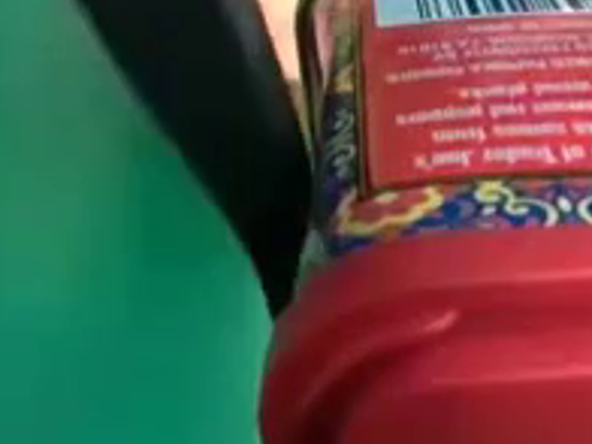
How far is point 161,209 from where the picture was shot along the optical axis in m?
0.311

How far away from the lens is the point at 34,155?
0.310 meters

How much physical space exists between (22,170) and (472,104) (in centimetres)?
25.4

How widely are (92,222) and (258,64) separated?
22.9cm

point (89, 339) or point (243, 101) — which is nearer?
point (243, 101)

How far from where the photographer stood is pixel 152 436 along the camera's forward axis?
291 millimetres

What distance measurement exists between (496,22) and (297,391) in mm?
43

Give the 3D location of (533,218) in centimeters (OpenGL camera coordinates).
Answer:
(1.4, 0.0, -5.7)

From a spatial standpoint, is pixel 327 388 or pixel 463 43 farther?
pixel 463 43

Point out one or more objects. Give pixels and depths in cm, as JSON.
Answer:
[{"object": "red-lidded paprika tin", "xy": [557, 225], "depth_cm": 5.6}]

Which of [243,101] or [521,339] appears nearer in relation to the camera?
[521,339]

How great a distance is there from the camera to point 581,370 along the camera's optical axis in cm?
5.3

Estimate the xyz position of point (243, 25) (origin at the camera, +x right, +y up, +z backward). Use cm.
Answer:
(-0.4, 1.6, -8.5)

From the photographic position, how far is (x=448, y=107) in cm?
7.1

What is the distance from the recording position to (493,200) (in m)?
0.059

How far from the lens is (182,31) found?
8.2cm

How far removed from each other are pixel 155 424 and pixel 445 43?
22.9cm

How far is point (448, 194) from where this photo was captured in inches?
2.39
